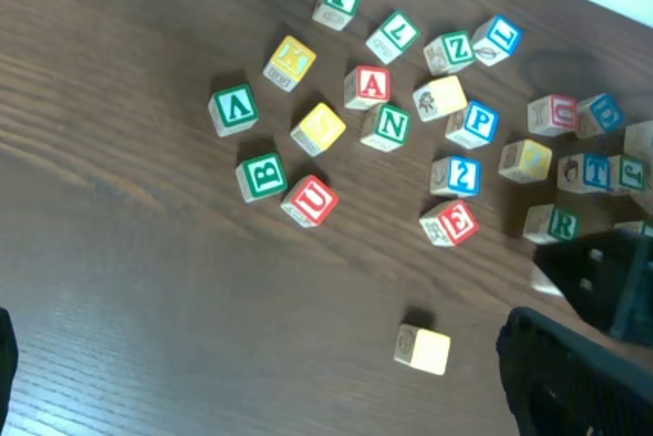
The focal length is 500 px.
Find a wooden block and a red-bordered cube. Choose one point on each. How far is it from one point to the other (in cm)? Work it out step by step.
Wooden block: at (291, 60), depth ≈ 41.4 cm
Red-bordered cube: at (308, 204), depth ≈ 39.4 cm
Gap in the image plane ≈ 11.8 cm
Depth gap = 41.4 - 39.4 = 2.0 cm
Distance = √(gap in the image plane² + depth gap²) = √(11.8² + 2.0²) = 12.0 cm
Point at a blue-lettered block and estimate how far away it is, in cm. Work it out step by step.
Position in the image: (471, 127)
Edges: (463, 146), (482, 104)
Span in the image = √((482 - 463)² + (146 - 104)²) = 46 px
Physical span ≈ 4.1 cm
Depth = focal length · physical span / span in the image = 500 · 4.1 / 46 = 44.6 cm
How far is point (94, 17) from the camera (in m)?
0.417
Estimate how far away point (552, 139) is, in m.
0.492
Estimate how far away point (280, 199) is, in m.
0.421
